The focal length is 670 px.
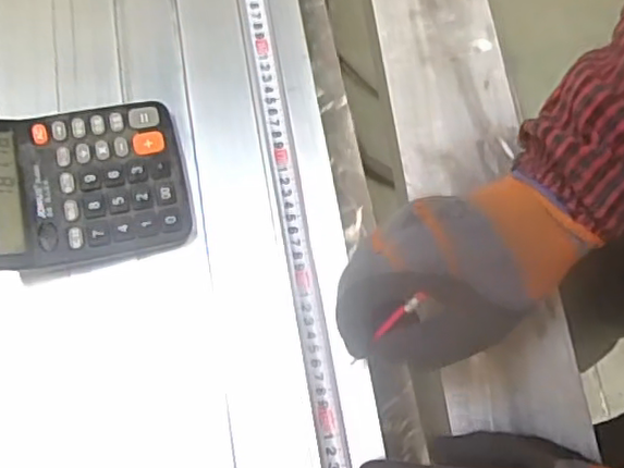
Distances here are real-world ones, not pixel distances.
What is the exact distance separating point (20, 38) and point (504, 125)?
40.3cm

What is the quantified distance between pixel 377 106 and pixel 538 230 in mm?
1054

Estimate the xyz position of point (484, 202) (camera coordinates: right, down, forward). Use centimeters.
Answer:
(10.9, -2.0, 42.9)

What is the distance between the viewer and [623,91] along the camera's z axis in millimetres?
375

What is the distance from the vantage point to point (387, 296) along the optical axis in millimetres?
392

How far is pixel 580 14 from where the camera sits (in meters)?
1.484

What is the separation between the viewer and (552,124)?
1.269 feet

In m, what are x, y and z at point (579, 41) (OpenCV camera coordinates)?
(0.587, -0.421, 1.486)

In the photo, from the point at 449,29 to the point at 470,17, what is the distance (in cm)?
2.3

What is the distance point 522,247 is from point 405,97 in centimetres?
18.6

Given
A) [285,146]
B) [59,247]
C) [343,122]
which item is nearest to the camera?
[59,247]

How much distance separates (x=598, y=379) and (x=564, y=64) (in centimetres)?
68.1

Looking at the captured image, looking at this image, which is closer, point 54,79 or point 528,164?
point 528,164

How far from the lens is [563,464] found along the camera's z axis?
1.381 feet

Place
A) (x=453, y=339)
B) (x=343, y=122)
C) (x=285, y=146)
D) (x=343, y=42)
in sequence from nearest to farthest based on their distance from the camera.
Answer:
(x=453, y=339) → (x=285, y=146) → (x=343, y=122) → (x=343, y=42)

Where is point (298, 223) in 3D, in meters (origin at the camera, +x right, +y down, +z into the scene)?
(-0.010, -0.008, 0.505)

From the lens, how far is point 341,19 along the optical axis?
1.437 m

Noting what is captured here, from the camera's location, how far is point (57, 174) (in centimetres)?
48.9

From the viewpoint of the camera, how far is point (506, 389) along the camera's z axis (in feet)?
1.593

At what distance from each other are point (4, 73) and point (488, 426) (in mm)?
458

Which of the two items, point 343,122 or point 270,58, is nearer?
point 270,58

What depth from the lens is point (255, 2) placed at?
1.840 feet

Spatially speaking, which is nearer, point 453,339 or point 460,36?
point 453,339
